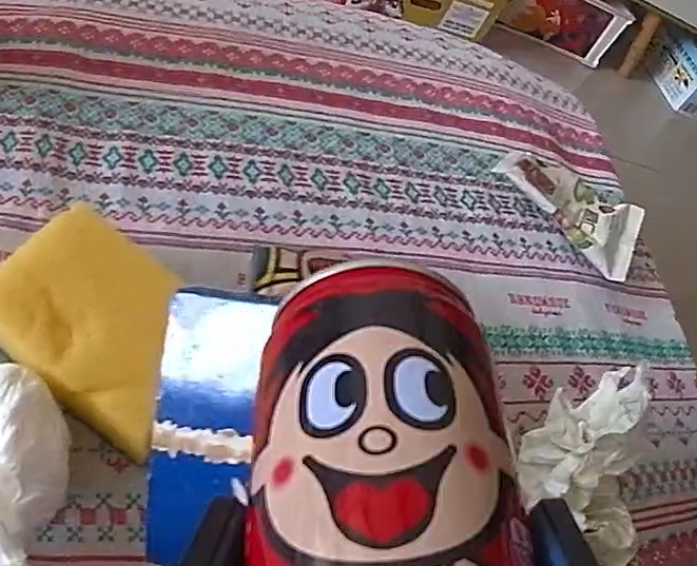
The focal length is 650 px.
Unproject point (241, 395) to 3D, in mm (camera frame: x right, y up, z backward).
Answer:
(-32, -33, -191)

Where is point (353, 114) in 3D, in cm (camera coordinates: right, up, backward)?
(0.2, 9.9, -37.2)

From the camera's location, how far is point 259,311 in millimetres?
195

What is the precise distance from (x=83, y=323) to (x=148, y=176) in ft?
0.347

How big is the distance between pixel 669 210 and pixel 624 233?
31.90 inches

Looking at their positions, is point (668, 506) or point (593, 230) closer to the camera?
point (668, 506)

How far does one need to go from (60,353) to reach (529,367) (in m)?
0.215

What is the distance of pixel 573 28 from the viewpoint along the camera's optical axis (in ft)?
4.009

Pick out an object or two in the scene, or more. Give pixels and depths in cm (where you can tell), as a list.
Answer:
- snack wrapper (579,205)
- blue carton (205,415): 19.3 cm
- yellow sponge (78,320): 21.3 cm
- red cartoon-face can (384,489): 8.8 cm

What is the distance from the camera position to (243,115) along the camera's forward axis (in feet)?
1.119

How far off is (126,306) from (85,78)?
163mm

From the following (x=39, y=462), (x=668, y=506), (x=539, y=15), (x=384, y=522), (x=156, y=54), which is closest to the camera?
(x=384, y=522)

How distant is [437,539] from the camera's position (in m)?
0.083

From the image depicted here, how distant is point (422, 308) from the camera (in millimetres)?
115

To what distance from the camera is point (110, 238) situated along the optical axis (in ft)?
0.765

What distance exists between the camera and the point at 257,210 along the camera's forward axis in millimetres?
308

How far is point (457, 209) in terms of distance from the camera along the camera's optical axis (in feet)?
1.170

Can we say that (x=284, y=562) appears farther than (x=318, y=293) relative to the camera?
No
